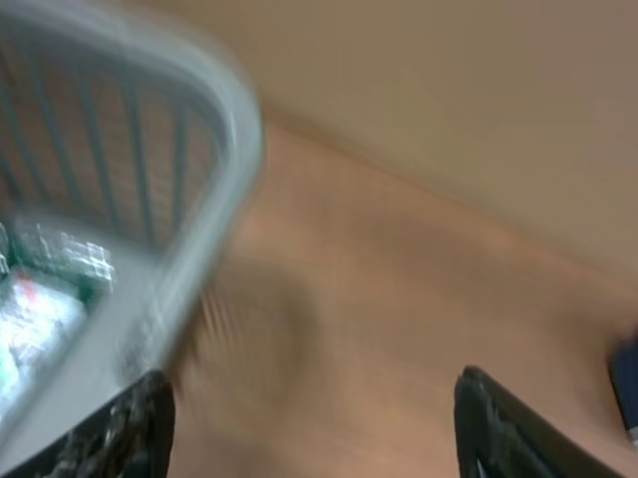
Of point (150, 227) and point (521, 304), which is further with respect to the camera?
point (521, 304)

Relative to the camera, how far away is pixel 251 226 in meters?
0.526

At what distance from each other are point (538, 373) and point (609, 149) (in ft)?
0.882

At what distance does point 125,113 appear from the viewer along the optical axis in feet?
0.966

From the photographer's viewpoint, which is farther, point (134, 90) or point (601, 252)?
point (601, 252)

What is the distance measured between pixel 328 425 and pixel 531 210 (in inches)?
15.18

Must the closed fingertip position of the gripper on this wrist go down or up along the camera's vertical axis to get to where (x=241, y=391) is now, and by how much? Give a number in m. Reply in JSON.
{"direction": "down", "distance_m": 0.120}

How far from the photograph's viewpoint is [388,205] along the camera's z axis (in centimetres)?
58.3

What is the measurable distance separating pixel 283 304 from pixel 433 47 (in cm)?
31.7

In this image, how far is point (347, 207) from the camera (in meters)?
0.568

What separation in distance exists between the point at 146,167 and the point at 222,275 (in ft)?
0.586

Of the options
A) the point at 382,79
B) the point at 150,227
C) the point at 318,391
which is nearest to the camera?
the point at 150,227

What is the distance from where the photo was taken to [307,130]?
23.96 inches

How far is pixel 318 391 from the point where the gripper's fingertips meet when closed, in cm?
37.7

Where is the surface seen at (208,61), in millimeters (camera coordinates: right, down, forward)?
(-62, -100, 241)

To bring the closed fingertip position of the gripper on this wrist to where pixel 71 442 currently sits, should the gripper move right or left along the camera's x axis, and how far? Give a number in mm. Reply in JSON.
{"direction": "left", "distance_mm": 35}

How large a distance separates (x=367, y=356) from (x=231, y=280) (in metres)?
0.174

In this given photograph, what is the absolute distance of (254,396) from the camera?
43.5 cm

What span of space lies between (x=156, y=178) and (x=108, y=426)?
309 mm

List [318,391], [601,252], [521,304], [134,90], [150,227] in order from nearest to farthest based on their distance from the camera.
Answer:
1. [134,90]
2. [150,227]
3. [318,391]
4. [521,304]
5. [601,252]

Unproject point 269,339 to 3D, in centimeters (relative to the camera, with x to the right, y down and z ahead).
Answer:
(-5.4, 10.8, 46.5)

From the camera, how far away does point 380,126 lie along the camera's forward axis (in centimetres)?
55.6

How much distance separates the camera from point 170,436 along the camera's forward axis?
0.308 feet

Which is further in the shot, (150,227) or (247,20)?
(247,20)

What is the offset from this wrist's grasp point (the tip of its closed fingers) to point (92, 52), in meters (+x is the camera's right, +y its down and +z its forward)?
(-0.129, -0.141, 0.150)

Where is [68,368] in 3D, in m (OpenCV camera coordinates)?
(-0.222, 0.115, 0.378)

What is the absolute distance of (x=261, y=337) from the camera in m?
0.464
